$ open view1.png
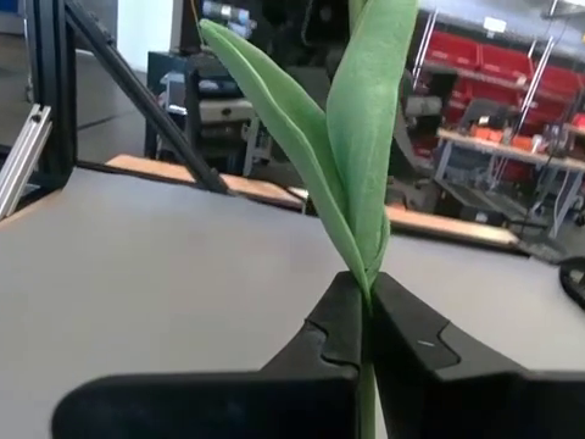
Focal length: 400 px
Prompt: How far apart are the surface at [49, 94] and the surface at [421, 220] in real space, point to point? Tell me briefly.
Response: Estimated: 55.7 cm.

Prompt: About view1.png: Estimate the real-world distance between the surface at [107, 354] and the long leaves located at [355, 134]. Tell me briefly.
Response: approx 28.2 cm

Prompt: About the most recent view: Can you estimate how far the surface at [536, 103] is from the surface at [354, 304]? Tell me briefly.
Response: Roughly 425.4 cm in a straight line.

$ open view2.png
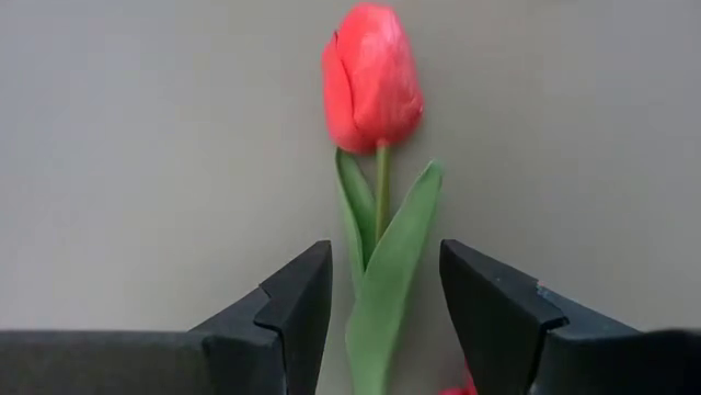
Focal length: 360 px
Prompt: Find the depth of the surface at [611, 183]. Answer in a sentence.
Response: I'd say 13.4 cm.

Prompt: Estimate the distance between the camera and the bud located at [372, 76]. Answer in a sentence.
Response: That's 10.8 cm.

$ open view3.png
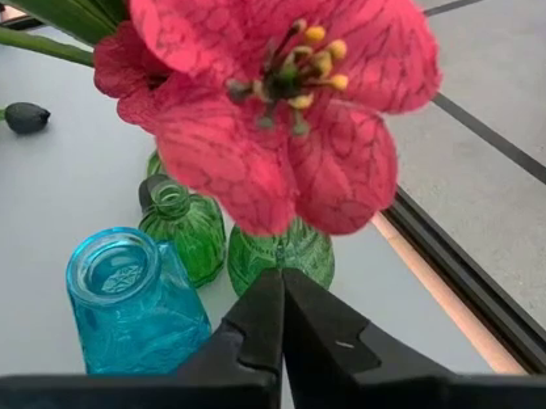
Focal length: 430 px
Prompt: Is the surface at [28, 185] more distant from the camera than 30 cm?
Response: yes

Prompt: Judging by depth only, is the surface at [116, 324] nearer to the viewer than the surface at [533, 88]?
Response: yes

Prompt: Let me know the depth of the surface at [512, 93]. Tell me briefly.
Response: Depth: 211.0 cm.

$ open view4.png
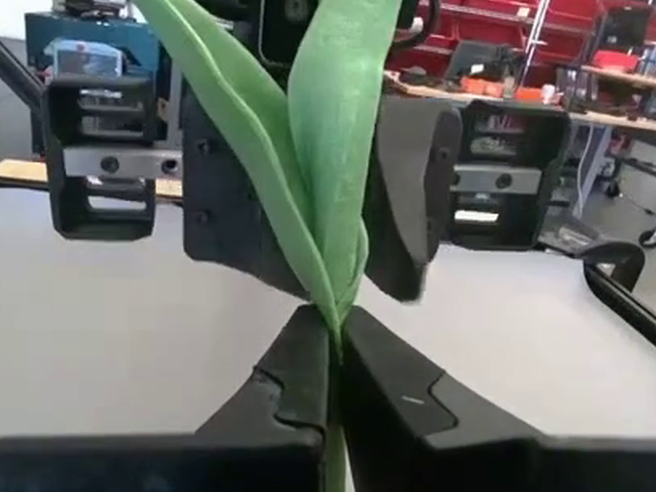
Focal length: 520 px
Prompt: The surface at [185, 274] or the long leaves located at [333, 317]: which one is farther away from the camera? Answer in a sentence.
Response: The surface at [185, 274] is the more distant one.

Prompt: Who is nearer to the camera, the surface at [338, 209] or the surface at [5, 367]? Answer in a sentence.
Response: The surface at [338, 209] is closer.

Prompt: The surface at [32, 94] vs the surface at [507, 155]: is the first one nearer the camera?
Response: no

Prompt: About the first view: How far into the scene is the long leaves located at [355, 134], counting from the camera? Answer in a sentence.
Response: The camera is 9.5 cm from the long leaves located at [355, 134].

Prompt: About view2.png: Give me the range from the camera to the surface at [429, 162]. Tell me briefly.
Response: Approximately 13.2 cm.

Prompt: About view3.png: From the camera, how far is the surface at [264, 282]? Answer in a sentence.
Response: I'd estimate 9.6 cm.

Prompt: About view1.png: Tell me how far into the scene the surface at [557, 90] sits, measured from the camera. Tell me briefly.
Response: Approximately 343.1 cm.

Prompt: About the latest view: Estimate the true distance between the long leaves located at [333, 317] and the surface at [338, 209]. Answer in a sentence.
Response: My estimate is 2.0 cm.

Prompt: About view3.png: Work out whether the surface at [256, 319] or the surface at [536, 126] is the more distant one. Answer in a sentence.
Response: The more distant is the surface at [536, 126].

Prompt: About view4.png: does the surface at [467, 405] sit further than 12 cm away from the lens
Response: no

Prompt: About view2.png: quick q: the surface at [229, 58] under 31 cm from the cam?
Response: yes

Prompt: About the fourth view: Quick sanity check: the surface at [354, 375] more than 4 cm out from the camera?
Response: yes

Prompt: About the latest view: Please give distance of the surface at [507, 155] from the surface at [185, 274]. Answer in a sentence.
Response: My estimate is 34.3 cm.

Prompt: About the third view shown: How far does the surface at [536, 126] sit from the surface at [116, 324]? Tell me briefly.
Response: Straight line: 216.9 cm.

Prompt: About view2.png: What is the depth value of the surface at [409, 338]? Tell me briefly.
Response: Roughly 12.6 cm from the viewpoint.

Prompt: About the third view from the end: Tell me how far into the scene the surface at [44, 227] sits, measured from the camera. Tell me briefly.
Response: Roughly 13.0 cm.

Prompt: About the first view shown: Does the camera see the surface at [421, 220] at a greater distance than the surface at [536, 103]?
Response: no

